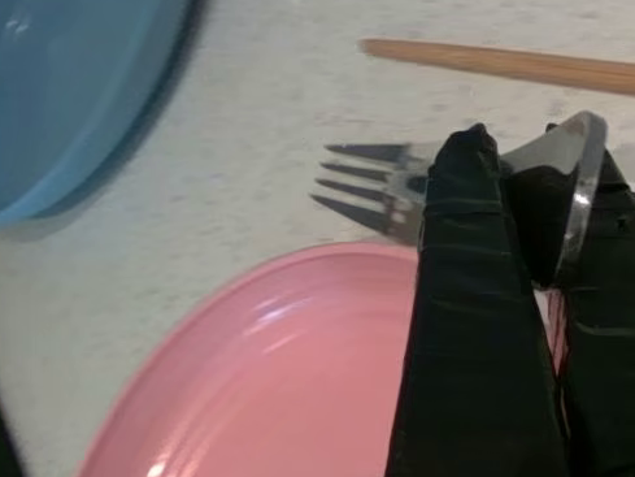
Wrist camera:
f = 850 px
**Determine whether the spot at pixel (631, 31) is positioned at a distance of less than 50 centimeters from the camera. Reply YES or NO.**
YES

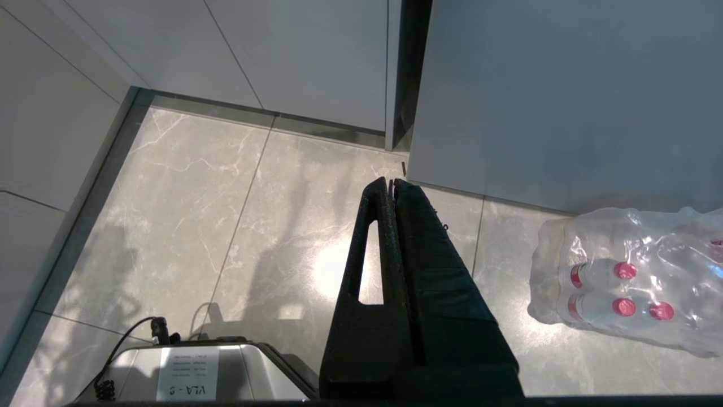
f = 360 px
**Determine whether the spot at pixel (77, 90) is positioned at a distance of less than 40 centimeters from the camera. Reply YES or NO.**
NO

